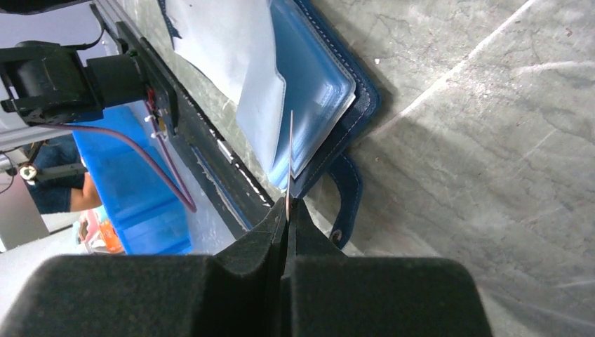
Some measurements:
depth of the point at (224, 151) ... 29.4 centimetres.
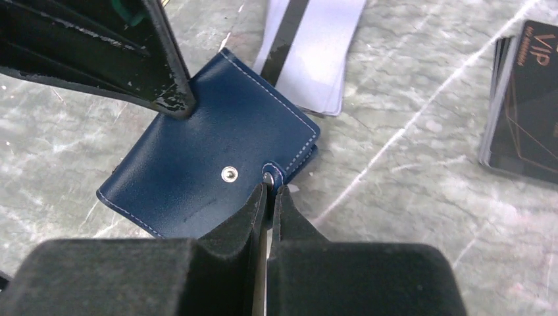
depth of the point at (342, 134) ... 18.6 centimetres.
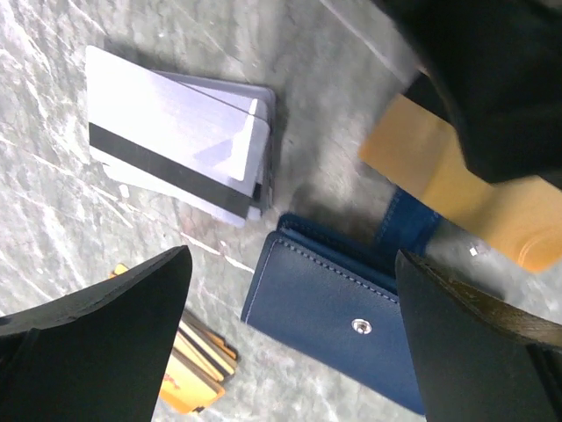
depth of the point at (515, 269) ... 14.4 centimetres.
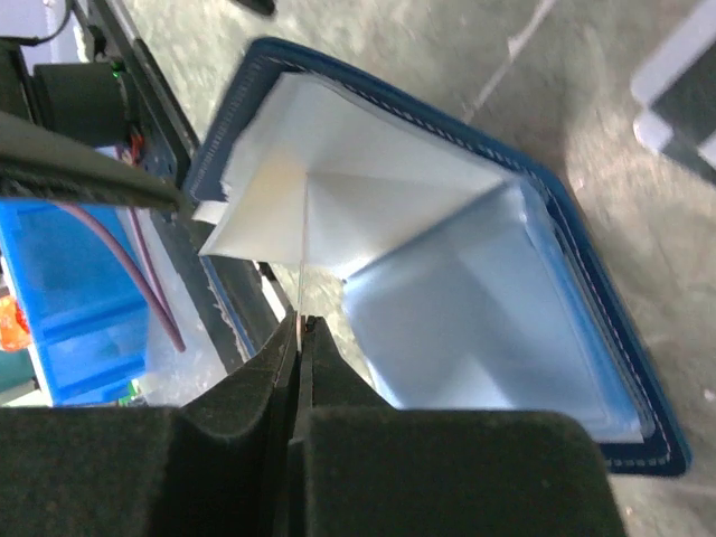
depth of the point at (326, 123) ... 12.6 centimetres.
